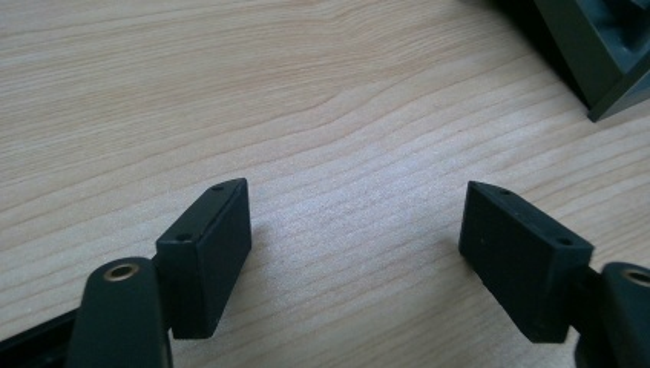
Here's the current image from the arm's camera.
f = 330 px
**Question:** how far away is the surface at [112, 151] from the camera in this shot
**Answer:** Roughly 12.5 centimeters.

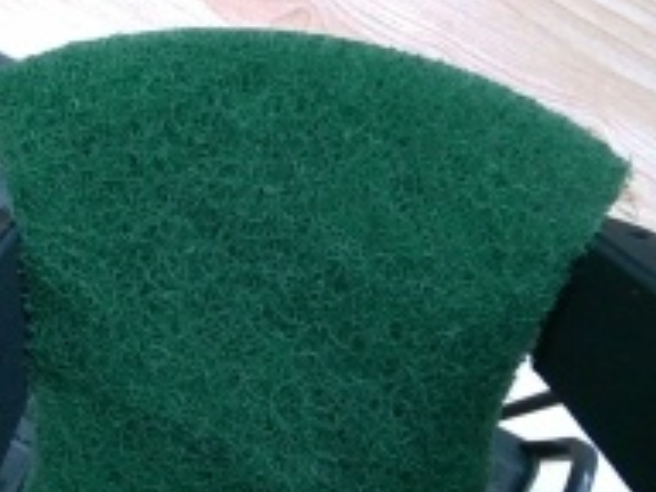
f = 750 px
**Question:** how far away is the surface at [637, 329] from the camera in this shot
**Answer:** Roughly 8.1 centimeters.

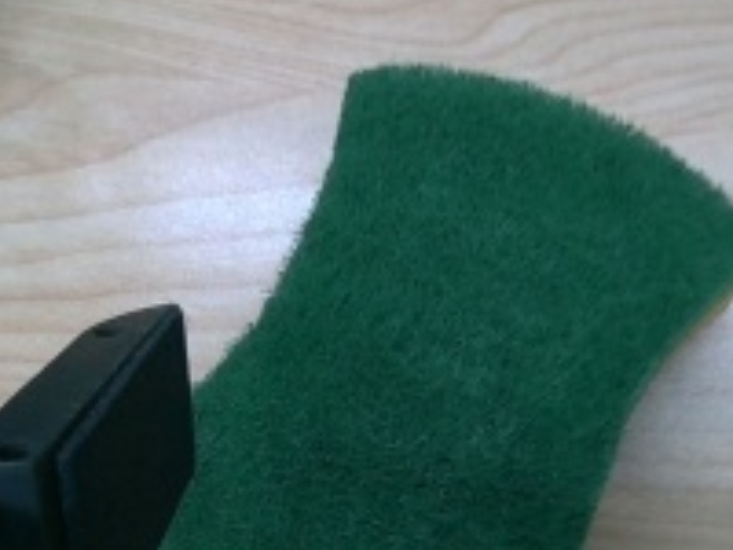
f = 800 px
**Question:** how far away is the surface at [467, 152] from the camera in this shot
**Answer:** Roughly 13.5 centimeters.

